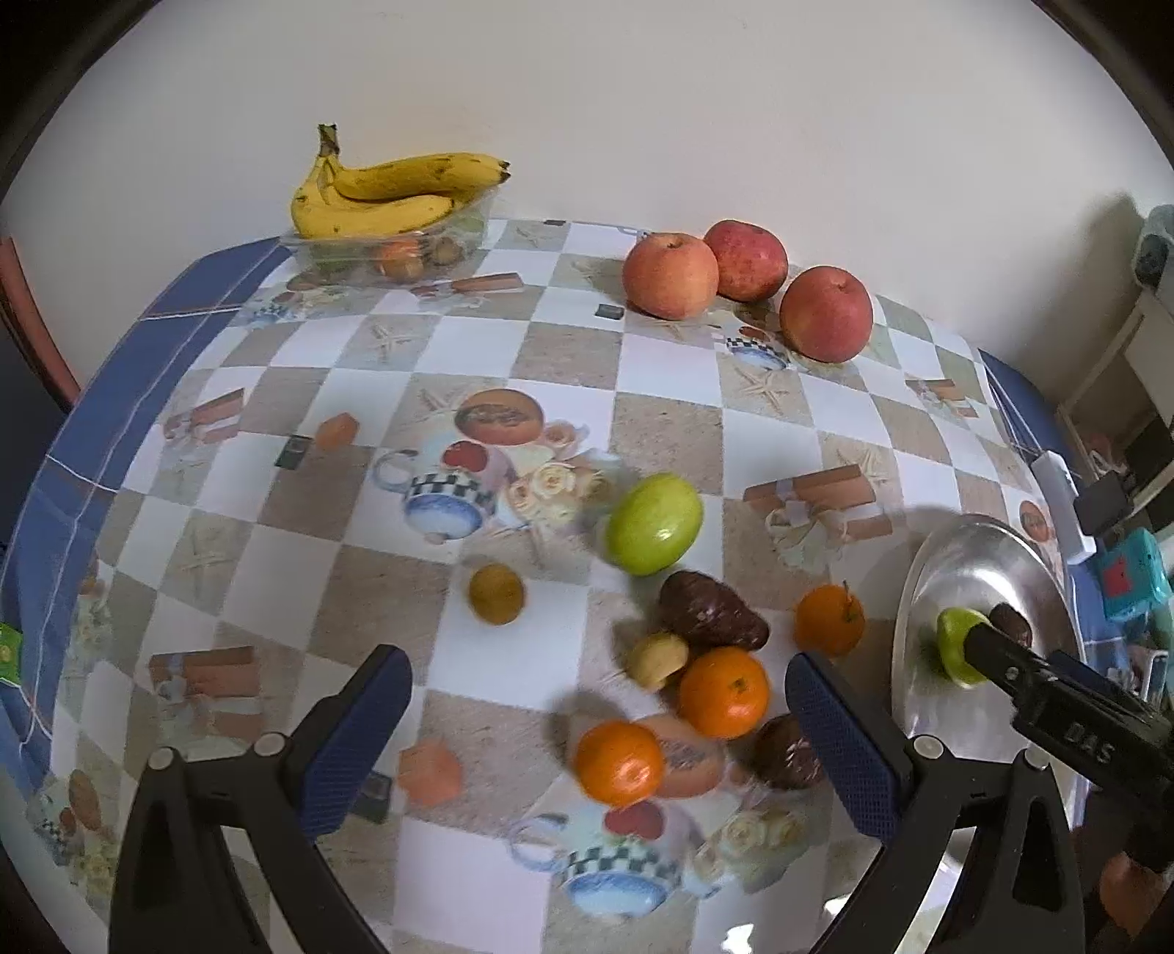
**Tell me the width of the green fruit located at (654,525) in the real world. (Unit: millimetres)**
About 49 mm, judging by the image.

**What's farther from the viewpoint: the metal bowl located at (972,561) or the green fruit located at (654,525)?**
The metal bowl is the farther one.

